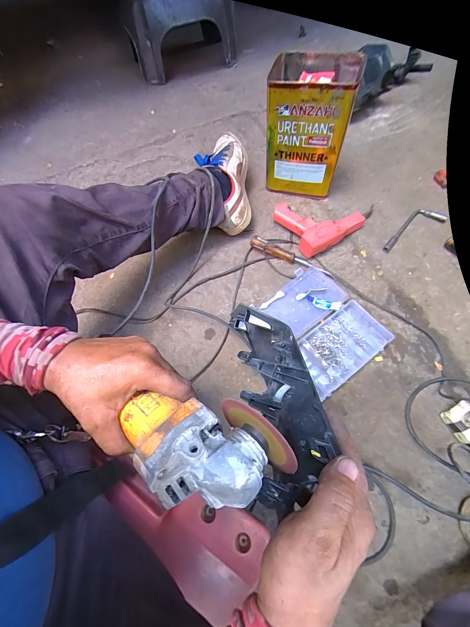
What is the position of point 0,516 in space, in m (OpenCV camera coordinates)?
(-0.193, 0.167, 0.217)

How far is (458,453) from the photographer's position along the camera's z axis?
0.44 metres

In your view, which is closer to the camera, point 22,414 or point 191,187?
point 22,414

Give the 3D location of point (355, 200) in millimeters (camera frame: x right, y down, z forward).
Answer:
(313, -292, 684)

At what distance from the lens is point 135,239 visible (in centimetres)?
47.2

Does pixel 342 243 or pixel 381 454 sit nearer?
pixel 381 454

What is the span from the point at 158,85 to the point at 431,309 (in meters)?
1.22

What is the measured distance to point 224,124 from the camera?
2.811 feet

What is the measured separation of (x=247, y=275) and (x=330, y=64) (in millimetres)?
473

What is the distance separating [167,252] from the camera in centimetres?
65.5

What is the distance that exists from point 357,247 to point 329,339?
255mm

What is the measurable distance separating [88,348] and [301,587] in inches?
9.55

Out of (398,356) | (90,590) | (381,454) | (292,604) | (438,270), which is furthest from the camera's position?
(438,270)

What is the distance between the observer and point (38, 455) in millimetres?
292

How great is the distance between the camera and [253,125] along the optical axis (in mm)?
876

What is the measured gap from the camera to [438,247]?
0.61 meters

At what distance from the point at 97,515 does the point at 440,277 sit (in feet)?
2.42

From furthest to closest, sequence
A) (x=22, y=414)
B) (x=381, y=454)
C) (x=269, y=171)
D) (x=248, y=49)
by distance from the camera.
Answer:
1. (x=248, y=49)
2. (x=269, y=171)
3. (x=381, y=454)
4. (x=22, y=414)

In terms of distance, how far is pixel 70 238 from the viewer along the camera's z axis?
0.39 metres

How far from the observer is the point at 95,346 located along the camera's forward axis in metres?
0.26

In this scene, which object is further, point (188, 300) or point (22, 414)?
point (188, 300)

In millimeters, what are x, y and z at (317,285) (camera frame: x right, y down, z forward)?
(176, -60, 564)

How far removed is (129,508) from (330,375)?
38.3cm
